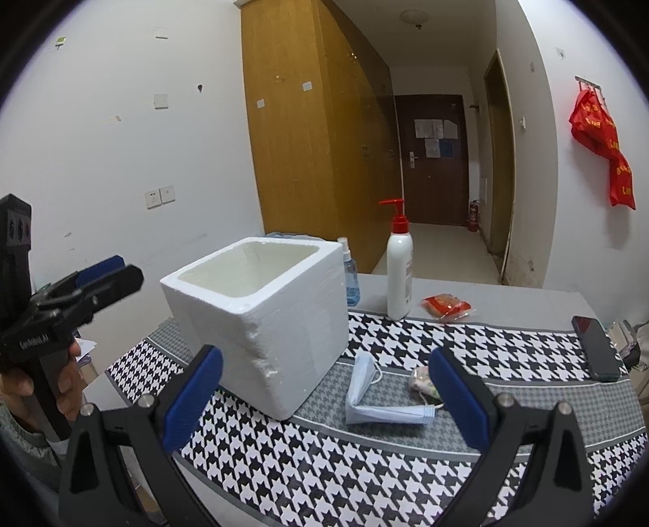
Find the depth of point (225, 262). Tell me briefly. Answer: Looks like 34.9cm.
In three-dimensional space, how far apart are point (419, 438) and point (207, 285)? Tell me briefly. Answer: About 33.3cm, straight-line.
Can you see whether point (466, 84) or point (207, 285) is farther from the camera? Answer in a sentence. Answer: I think point (466, 84).
What's the camera depth reading for point (419, 438)? Tell me briefly. Answer: About 21.2cm.
please estimate depth for point (531, 241)
Tell me briefly. Answer: Somewhere near 118.5cm.
